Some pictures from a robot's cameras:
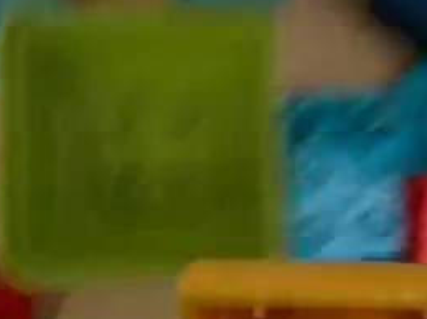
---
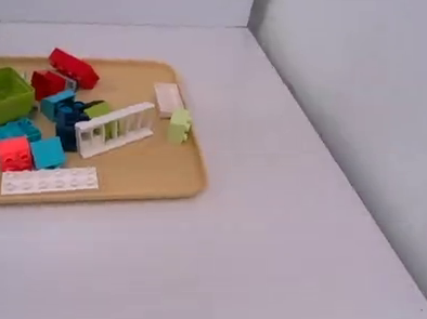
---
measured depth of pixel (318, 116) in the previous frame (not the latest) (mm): 193
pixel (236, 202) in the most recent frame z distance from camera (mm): 477
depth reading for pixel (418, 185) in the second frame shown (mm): 473
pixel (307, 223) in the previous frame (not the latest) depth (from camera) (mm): 186
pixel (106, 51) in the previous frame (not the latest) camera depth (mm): 179
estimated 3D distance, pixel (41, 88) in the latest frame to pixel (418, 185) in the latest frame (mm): 456
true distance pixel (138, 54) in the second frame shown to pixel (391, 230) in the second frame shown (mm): 442
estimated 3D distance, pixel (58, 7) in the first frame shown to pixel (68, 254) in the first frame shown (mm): 78
